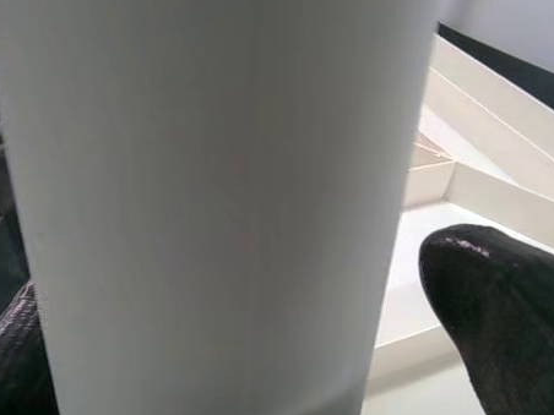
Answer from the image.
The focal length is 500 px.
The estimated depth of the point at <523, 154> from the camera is 39.1 centimeters.
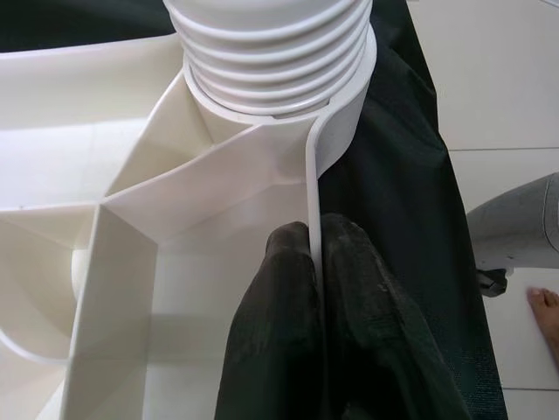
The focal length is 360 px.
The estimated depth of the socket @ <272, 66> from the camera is 9.6 centimeters.
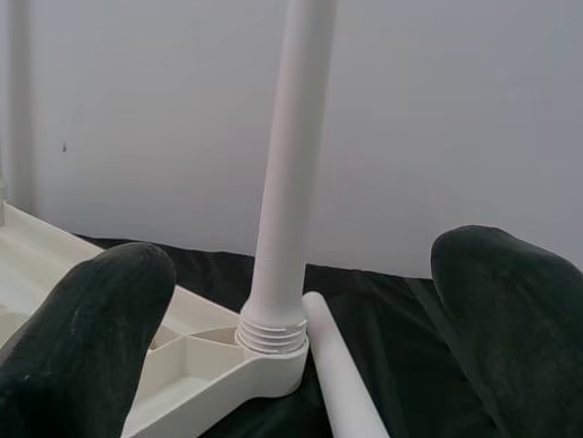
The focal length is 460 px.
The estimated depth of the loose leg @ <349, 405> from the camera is 28.1 centimeters.
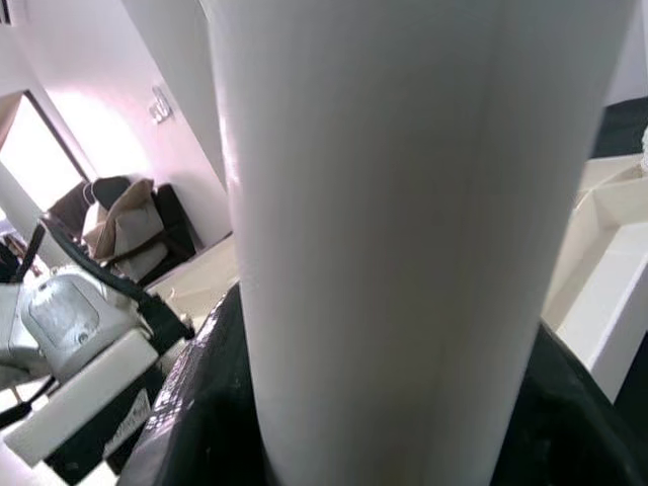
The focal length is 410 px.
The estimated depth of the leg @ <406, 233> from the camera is 5.1 centimeters.
